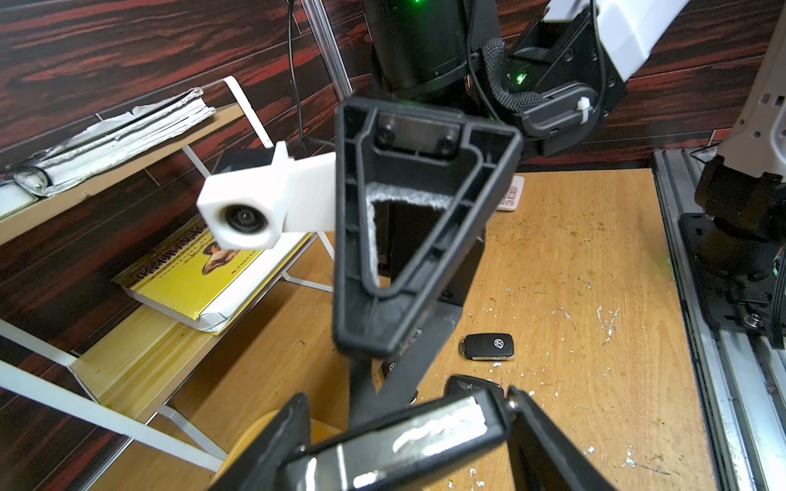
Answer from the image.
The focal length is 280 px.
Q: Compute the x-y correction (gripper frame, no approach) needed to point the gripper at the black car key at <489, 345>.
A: Shift 11.6cm to the right and 18.6cm down.
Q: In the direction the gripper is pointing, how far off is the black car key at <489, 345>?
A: About 21.1cm.
